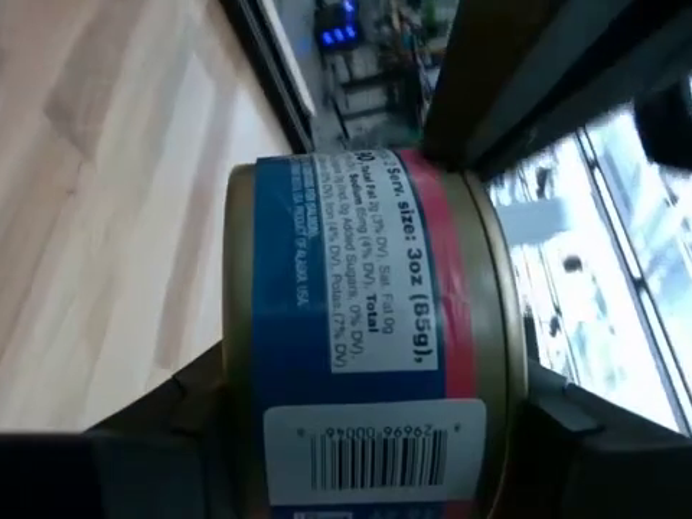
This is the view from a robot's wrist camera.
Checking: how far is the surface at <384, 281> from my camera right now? About 7.9 centimetres.
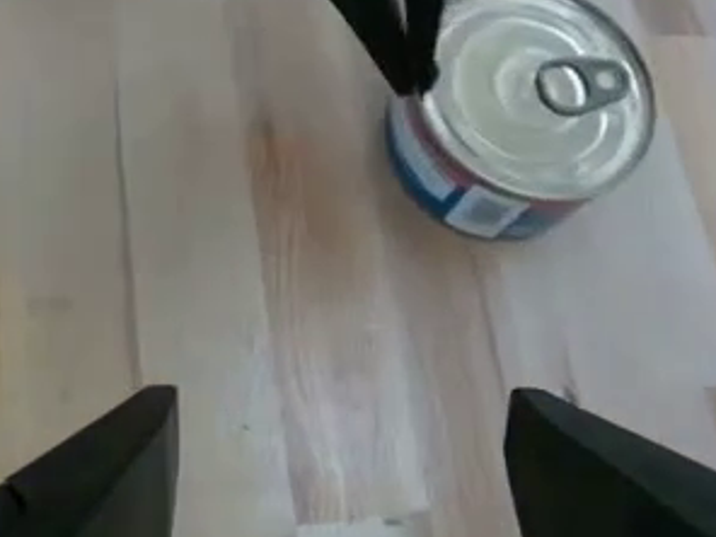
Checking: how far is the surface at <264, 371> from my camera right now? About 25.6 centimetres.
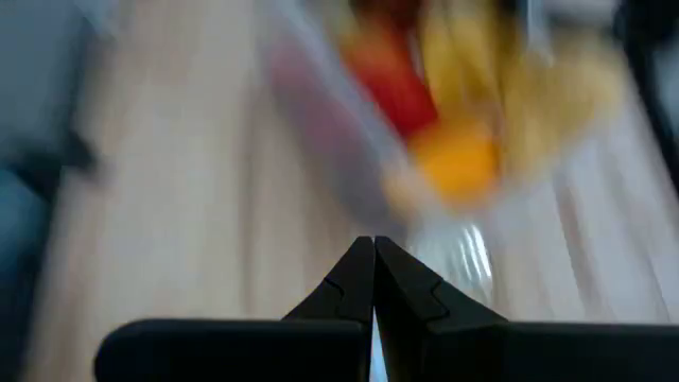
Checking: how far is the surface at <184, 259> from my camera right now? About 27.1 centimetres.
